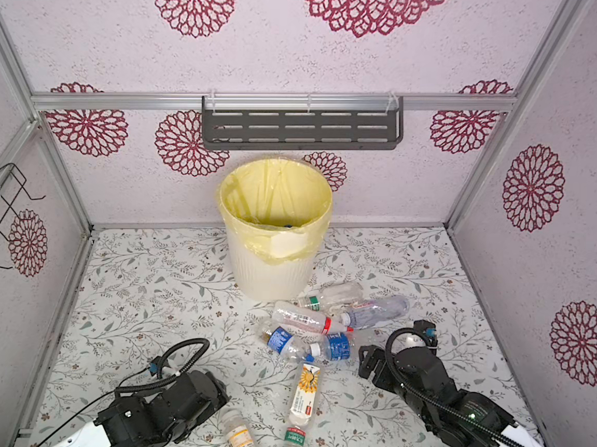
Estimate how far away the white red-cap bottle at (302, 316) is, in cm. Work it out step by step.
Edge pixels: (273, 307), (332, 324)
Actual span ≈ 15.3 cm
Apparent span = √((332 - 273)² + (324 - 307)²) = 61 px
Focal length ≈ 390 px
Distance from the camera = focal length × actual span / apparent span = 390 × 15.3 / 61 = 97.8 cm
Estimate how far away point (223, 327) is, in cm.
100.5
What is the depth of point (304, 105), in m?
0.945
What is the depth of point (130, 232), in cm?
122.4
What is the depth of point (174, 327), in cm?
100.5
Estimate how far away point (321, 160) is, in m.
1.111
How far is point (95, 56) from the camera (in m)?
0.879
